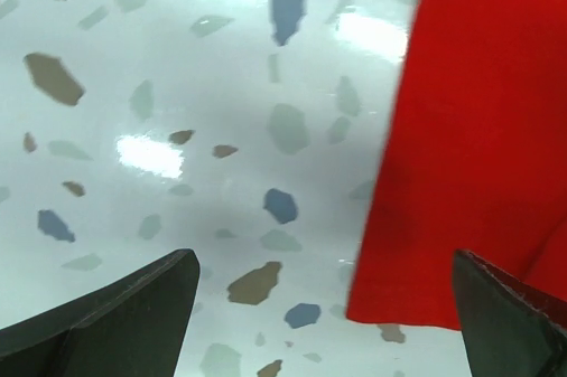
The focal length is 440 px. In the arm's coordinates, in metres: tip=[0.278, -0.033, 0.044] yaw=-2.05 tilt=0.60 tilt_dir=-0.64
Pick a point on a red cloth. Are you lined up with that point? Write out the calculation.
Red cloth: at (541, 105)
Where the gripper would land if lowered straight down: (316, 225)
Gap right in the picture: about 0.091 m
Gap up in the picture: about 0.050 m
Picture right, in the arm's axes = (cos(yaw), sin(yaw)) = (cos(-2.05), sin(-2.05)) = (-0.461, -0.887)
Picture up, in the arm's axes = (-sin(yaw), cos(yaw)) = (0.887, -0.461)
Move = gap right * picture right + gap up * picture up = 0.091 * (-0.461, -0.887) + 0.050 * (0.887, -0.461) = (0.002, -0.104) m
Goal = tip + move = (0.278, -0.033) + (0.002, -0.104) = (0.280, -0.137) m
Distance to move = sqrt(0.002^2 + (-0.104)^2) = 0.104 m
Lined up (within 0.02 m)? 0.104 >= 0.02, so no
